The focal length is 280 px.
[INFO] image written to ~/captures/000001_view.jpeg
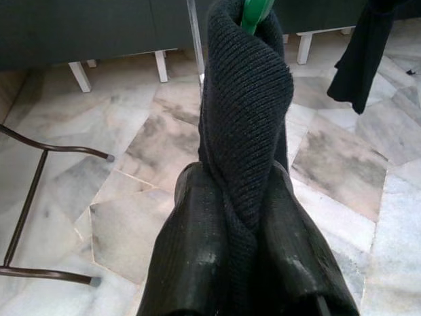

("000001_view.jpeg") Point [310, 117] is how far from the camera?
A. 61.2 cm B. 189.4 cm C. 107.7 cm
C

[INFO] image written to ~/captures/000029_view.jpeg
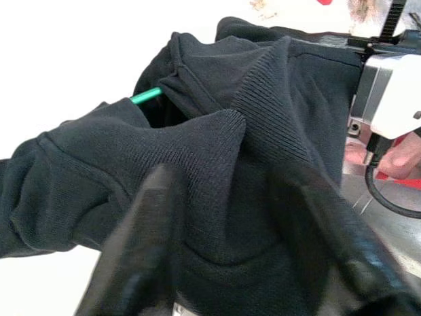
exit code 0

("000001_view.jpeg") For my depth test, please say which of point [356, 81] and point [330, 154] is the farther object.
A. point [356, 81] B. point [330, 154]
B

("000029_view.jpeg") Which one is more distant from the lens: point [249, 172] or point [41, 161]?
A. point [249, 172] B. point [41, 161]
B

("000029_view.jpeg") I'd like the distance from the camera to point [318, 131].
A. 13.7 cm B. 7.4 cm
A

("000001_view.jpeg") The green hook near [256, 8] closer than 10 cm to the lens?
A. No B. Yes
B

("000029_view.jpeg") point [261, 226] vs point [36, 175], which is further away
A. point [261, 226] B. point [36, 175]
B

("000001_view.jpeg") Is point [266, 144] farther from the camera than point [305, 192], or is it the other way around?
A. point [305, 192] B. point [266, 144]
A

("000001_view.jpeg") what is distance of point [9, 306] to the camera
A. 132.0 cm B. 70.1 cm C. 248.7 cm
B

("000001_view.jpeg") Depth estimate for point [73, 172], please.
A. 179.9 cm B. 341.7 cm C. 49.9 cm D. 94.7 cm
D

